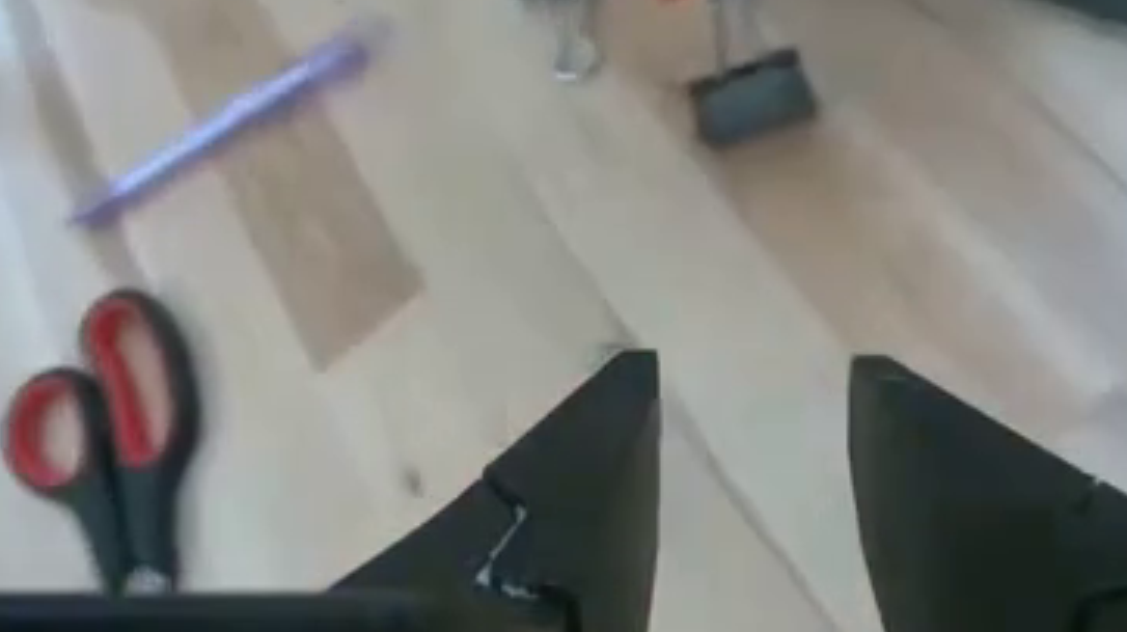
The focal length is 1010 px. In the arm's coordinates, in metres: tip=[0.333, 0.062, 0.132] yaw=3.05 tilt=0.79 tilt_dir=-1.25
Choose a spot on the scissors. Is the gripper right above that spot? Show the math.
Scissors: at (113, 487)
Where the gripper would land: (934, 493)
Error right in the picture ≈ -0.255 m
Error up in the picture ≈ 0.008 m
Picture right, in the arm's axes = (cos(yaw), sin(yaw)) = (cos(3.05), sin(3.05)) = (-0.996, 0.091)
Picture up, in the arm's axes = (-sin(yaw), cos(yaw)) = (-0.091, -0.996)
Move = error right · picture right + error up · picture up = -0.255 · (-0.996, 0.091) + 0.008 · (-0.091, -0.996) = (0.253, -0.031) m
New position = tip + move = (0.333, 0.062) + (0.253, -0.031) = (0.586, 0.031) m
Distance to move = √(0.253² + (-0.031)²) = 0.255 m
Lined up (within 0.02 m)? 0.255 ≥ 0.02, so no
